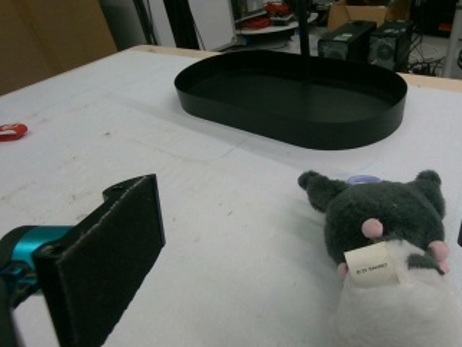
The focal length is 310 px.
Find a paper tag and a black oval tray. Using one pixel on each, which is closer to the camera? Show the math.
Paper tag: pixel (370, 259), depth ≈ 12.6 cm
Black oval tray: pixel (316, 103), depth ≈ 37.3 cm
Comparison: 12.6 < 37.3
Closer: paper tag
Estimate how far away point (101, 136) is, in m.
0.366
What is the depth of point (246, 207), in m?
0.246
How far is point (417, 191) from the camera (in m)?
0.178
